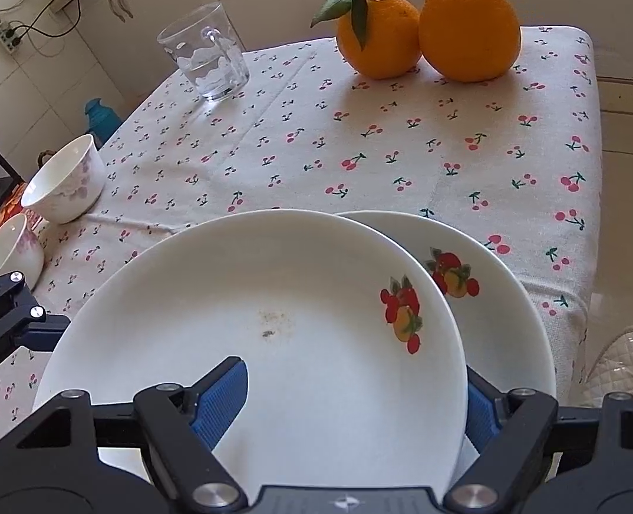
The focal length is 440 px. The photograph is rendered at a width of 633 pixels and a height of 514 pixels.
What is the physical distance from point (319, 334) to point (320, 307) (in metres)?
0.01

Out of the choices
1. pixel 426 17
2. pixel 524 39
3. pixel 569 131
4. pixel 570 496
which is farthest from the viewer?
pixel 524 39

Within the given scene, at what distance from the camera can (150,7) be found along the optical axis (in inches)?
52.55

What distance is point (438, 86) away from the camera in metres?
0.33

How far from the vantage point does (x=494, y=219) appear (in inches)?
8.97

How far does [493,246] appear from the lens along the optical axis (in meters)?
0.22

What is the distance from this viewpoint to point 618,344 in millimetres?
514

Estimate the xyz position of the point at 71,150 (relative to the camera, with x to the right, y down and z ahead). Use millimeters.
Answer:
(-291, -126, 451)

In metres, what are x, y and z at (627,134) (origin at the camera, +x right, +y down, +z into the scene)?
(0.777, -0.318, 0.871)

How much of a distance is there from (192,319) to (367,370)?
0.267 feet

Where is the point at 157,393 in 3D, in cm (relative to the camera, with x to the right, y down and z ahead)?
(-3.6, 3.0, 9.2)

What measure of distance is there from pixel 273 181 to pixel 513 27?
216 millimetres

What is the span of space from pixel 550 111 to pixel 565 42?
114mm

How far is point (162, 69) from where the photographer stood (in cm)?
160.9

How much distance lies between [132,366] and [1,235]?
369mm

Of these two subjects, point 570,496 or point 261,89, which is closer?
point 570,496

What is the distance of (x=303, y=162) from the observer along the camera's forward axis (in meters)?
0.33

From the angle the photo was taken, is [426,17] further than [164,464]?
Yes

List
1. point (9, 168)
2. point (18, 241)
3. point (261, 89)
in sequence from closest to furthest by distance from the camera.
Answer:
1. point (18, 241)
2. point (261, 89)
3. point (9, 168)

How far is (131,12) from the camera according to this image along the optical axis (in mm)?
1384

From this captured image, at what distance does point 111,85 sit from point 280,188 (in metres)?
1.91

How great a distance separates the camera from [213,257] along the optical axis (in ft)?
0.62

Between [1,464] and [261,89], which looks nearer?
[1,464]
